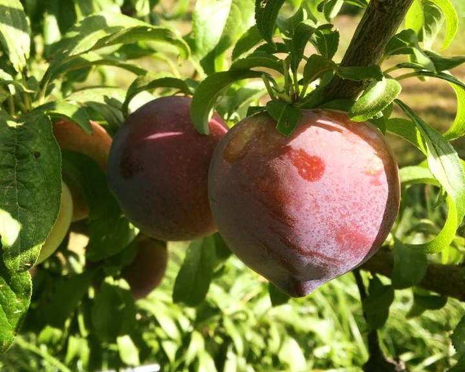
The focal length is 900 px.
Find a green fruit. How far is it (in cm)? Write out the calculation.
Position in the image: (58, 226)
Opposite edges: (36, 264), (68, 189)
Apparent size = sqrt((68 - 36)^2 + (264 - 189)^2) = 82 px
True size: about 3.0 cm
Depth = focal length * true size / apparent size = 900 * 3.0 / 82 = 32.9 cm
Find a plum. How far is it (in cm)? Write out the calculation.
Position in the image: (304, 196)
Opposite edges: (211, 202), (398, 191)
Apparent size = sqrt((398 - 211)^2 + (202 - 191)^2) = 187 px
True size: about 5.6 cm
Depth = focal length * true size / apparent size = 900 * 5.6 / 187 = 27.0 cm
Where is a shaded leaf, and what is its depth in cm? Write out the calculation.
Position in the image: (213, 94)
Opposite edges: (192, 121), (237, 70)
Apparent size = sqrt((237 - 192)^2 + (121 - 70)^2) = 68 px
True size: about 2.3 cm
Depth = focal length * true size / apparent size = 900 * 2.3 / 68 = 30.4 cm
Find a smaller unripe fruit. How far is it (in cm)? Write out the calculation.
Position in the image: (86, 148)
Opposite edges: (83, 218), (90, 121)
Apparent size = sqrt((90 - 83)^2 + (218 - 121)^2) = 97 px
True size: about 4.0 cm
Depth = focal length * true size / apparent size = 900 * 4.0 / 97 = 37.1 cm
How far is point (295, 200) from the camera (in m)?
0.268
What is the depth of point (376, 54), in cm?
27.3
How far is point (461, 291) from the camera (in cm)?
35.2
